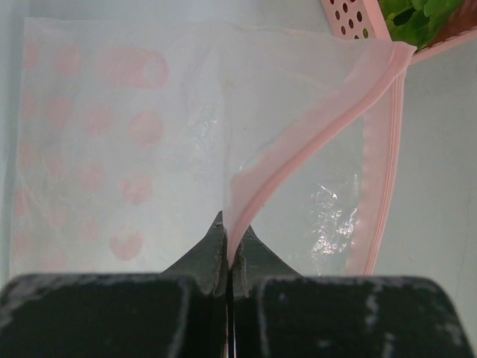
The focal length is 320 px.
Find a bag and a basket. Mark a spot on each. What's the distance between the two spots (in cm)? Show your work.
Bag: pixel (179, 115), depth ≈ 30.1 cm
Basket: pixel (355, 15), depth ≈ 27.0 cm
Offset in the image plane ≈ 17.3 cm
Depth offset = 30.1 - 27.0 = 3.1 cm
Total distance = √(offset in the image plane² + depth offset²) = √(17.3² + 3.1²) = 17.6 cm
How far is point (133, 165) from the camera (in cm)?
29.7
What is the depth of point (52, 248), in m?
0.290
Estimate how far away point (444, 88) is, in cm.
34.4
